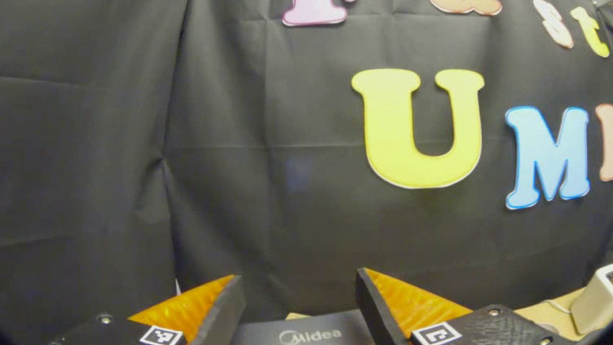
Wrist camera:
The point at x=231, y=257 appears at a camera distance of 67.8 centimetres.
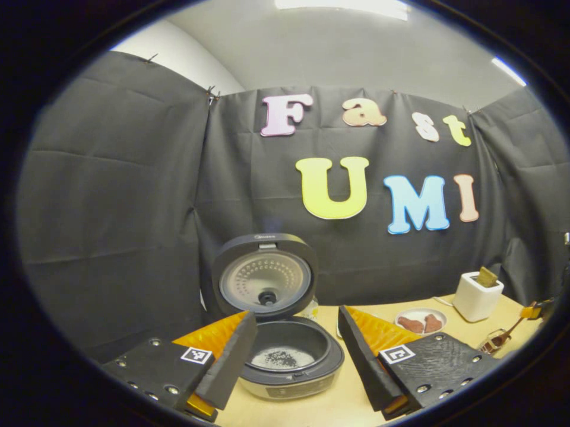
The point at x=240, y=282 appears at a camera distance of 38.8 centimetres.
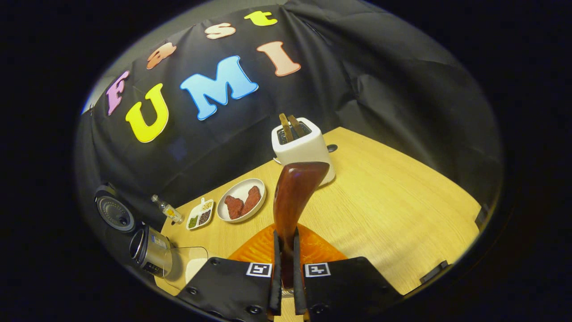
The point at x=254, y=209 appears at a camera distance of 38.6 centimetres.
